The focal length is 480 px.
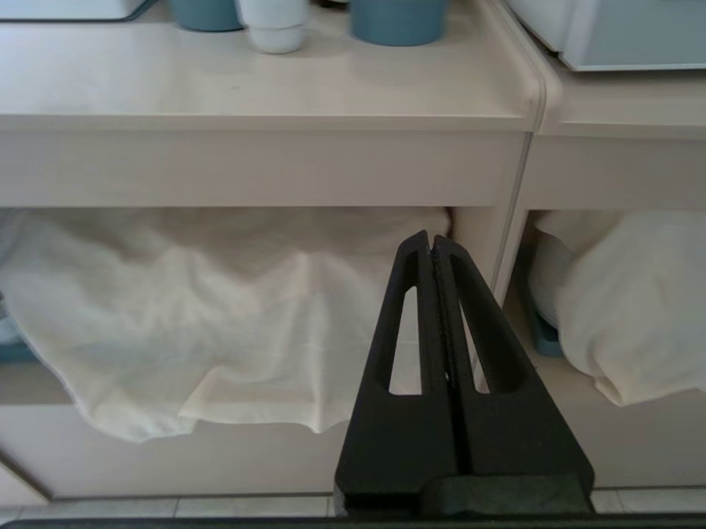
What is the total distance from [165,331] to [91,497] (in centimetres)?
54.1

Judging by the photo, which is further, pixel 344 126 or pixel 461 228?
pixel 461 228

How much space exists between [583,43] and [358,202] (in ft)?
0.88

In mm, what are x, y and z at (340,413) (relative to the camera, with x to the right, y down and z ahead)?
(-19, 235, 762)

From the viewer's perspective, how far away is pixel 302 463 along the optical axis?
91.7 centimetres

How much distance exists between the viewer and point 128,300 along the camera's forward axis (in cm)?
75.3

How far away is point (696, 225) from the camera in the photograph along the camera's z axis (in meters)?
0.62

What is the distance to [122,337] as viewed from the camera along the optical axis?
773 mm

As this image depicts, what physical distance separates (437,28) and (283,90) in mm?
216

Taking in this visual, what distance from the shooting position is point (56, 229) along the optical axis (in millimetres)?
777

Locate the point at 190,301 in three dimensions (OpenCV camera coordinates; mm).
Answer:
(-240, 55, 738)

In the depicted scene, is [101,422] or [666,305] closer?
[666,305]

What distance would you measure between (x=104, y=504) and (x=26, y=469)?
179mm

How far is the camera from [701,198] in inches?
18.54

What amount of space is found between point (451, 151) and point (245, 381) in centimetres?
50.9

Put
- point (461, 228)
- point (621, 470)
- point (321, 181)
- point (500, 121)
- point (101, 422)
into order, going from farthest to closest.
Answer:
point (621, 470) > point (101, 422) > point (461, 228) > point (321, 181) > point (500, 121)

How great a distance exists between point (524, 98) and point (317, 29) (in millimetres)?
305

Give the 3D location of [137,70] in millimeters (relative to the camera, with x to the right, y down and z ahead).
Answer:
(-217, -198, 506)

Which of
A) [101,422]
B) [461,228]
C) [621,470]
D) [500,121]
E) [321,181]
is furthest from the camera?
[621,470]

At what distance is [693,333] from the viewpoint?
719 mm

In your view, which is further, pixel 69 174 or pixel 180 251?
pixel 180 251

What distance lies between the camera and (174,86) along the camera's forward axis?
47.7 cm

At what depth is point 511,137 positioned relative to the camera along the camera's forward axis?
437 mm
